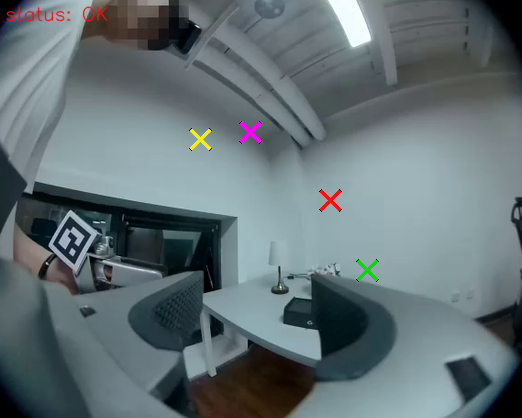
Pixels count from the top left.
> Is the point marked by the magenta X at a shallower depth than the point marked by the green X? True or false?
false
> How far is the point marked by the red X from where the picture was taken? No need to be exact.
approx. 1.5 m
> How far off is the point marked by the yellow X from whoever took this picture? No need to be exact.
approx. 1.1 m
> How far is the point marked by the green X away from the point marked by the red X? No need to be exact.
approx. 0.8 m
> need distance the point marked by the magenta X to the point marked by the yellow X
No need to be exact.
approx. 0.8 m
